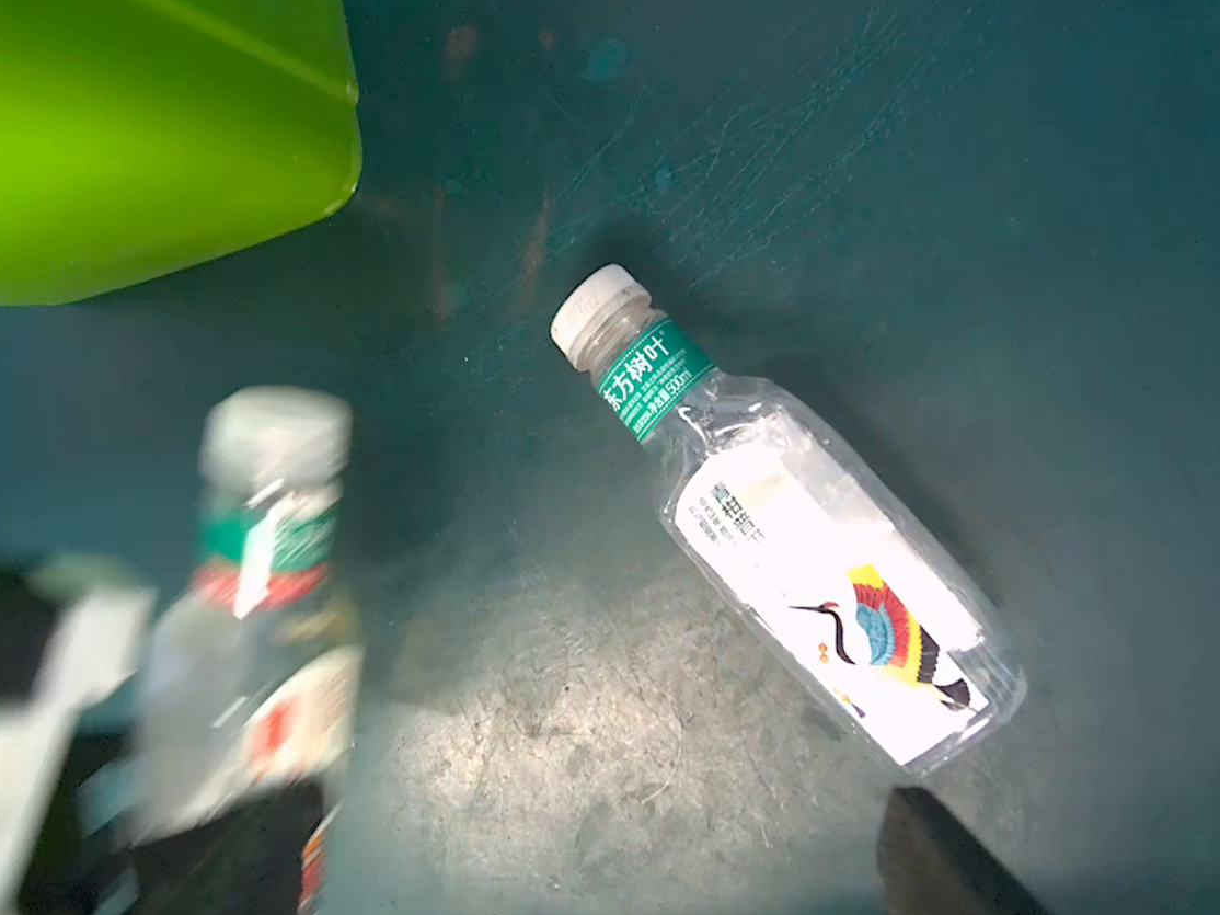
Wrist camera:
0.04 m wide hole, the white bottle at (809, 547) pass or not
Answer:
no
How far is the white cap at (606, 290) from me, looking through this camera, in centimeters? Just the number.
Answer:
28.4
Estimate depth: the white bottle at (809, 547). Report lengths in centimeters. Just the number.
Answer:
25.8
